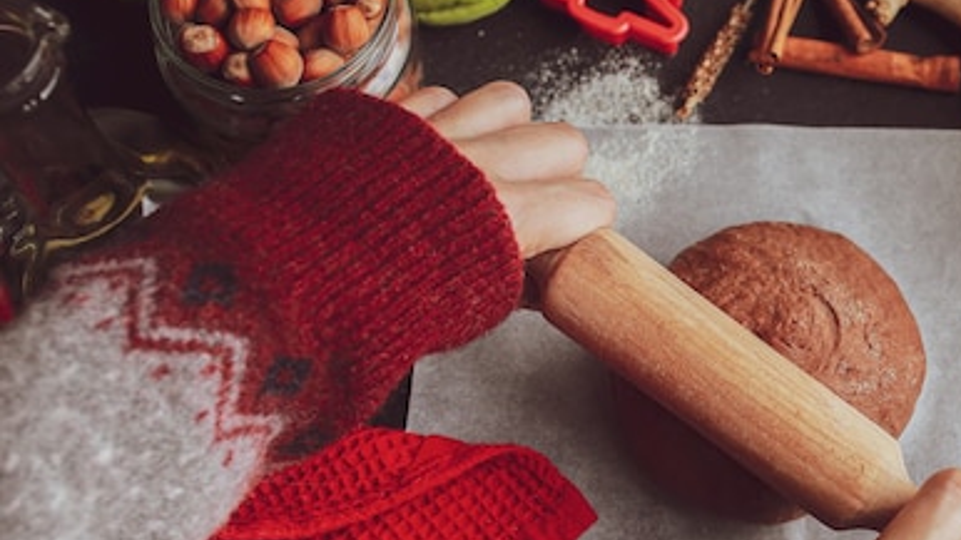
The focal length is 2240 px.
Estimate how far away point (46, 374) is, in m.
0.560
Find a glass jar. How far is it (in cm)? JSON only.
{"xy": [260, 103], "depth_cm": 69.4}
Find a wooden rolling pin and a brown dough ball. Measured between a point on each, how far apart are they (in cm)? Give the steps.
Wooden rolling pin: pixel (728, 384), depth: about 64.5 cm
Brown dough ball: pixel (802, 329), depth: about 70.3 cm
Offset in the image plane: about 2.8 cm
Depth offset = 70.3 - 64.5 = 5.8 cm
Distance = sqrt(offset in the image plane^2 + depth offset^2) = sqrt(2.8^2 + 5.8^2) = 6.4 cm
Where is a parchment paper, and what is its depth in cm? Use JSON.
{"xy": [957, 294], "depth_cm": 76.4}
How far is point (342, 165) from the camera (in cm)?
60.5
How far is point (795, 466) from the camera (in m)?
0.642
